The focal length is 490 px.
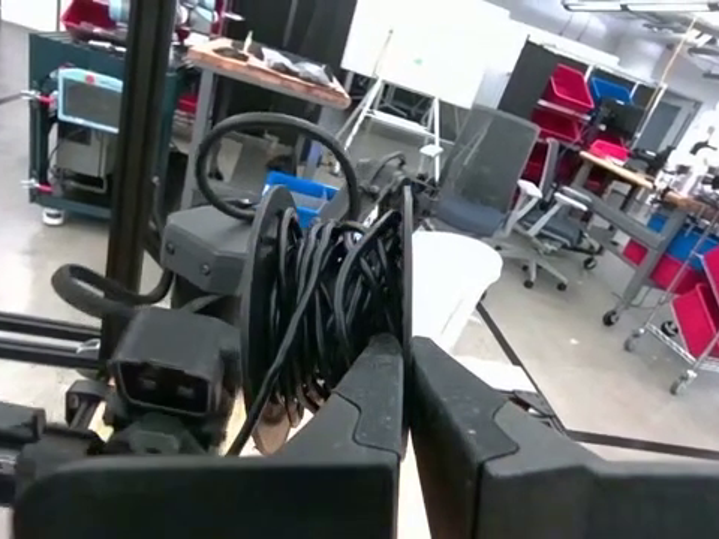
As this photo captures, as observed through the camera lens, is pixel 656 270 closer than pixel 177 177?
No

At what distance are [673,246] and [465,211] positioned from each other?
5.000ft

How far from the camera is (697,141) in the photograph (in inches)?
121.29

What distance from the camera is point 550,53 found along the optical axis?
14.748ft

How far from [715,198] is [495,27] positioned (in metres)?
2.664

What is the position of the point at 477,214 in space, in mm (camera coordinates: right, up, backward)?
(720, 335, -2976)

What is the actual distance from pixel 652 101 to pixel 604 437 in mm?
3761

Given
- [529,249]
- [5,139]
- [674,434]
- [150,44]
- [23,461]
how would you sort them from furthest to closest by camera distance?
[529,249]
[5,139]
[674,434]
[150,44]
[23,461]

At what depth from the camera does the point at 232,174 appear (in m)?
2.719

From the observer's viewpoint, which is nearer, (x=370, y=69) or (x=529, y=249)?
(x=529, y=249)

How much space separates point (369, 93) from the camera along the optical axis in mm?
4794

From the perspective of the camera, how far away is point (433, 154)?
3.362 m

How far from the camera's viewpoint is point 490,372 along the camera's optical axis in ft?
3.187

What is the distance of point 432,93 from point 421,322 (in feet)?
11.514

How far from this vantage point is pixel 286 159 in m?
3.249

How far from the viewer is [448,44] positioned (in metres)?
4.709

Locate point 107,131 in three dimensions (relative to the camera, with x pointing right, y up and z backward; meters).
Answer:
(-1.178, 0.646, -2.247)

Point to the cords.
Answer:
(319,292)
